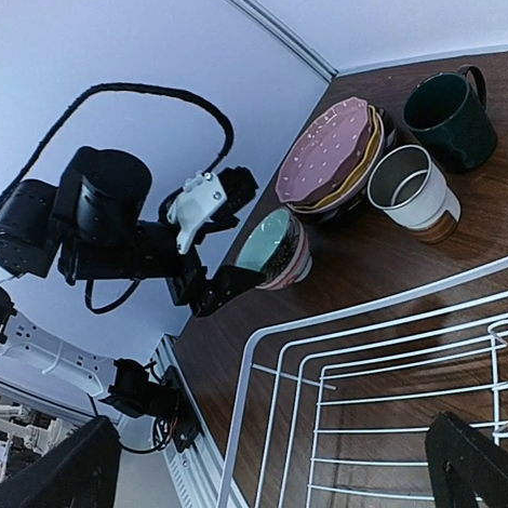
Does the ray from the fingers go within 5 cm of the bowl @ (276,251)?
No
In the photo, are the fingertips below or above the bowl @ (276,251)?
Below
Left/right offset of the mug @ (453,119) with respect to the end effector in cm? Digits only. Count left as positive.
-18.3
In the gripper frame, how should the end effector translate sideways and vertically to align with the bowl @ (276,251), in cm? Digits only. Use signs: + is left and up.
-0.8, -10.7
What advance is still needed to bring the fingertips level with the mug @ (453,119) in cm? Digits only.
28.1
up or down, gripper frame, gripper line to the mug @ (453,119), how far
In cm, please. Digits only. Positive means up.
+7.5
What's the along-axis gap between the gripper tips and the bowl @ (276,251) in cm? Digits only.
36.6
